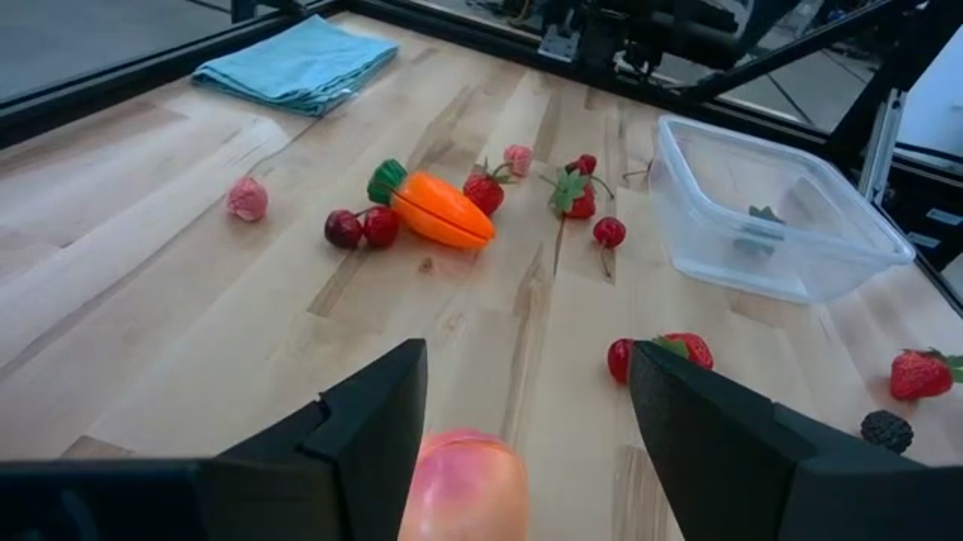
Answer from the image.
left or right for the orange carrot @ (437, 211)
=> left
Tell me whether the jaws would still fall short of the orange carrot @ (437, 211) once pushed 40 cm along their axis. (Y/N)
=> N
